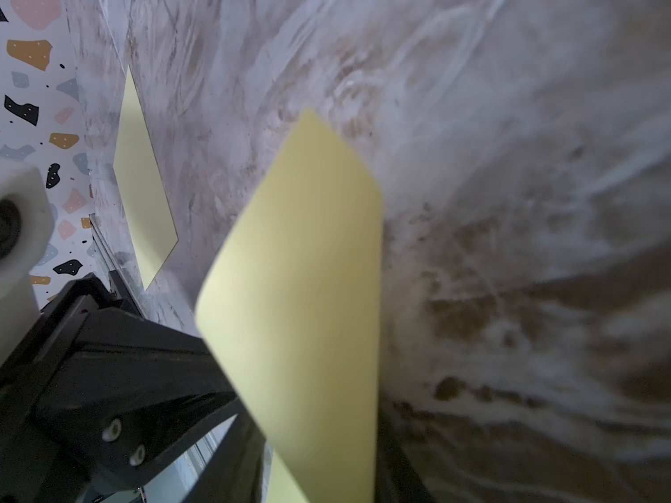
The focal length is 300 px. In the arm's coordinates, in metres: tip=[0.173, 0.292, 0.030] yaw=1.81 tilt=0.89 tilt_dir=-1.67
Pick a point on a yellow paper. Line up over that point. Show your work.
Yellow paper: pixel (153, 236)
Going straight down, the gripper lands at: (347, 389)
Error right in the image ~ -0.225 m
Error up in the image ~ 0.020 m
Image right, in the arm's axes = (cos(yaw), sin(yaw)) = (cos(1.81), sin(1.81)) = (-0.237, 0.972)
Image up, in the arm's axes = (-sin(yaw), cos(yaw)) = (-0.972, -0.237)
Move = error right * image right + error up * image up = -0.225 * (-0.237, 0.972) + 0.020 * (-0.972, -0.237) = (0.034, -0.223) m
Goal = tip + move = (0.173, 0.292) + (0.034, -0.223) = (0.207, 0.069) m
Distance to move = sqrt(0.034**2 + (-0.223)**2) = 0.226 m
Lined up before the move (within 0.02 m)? 0.226 >= 0.02, so no
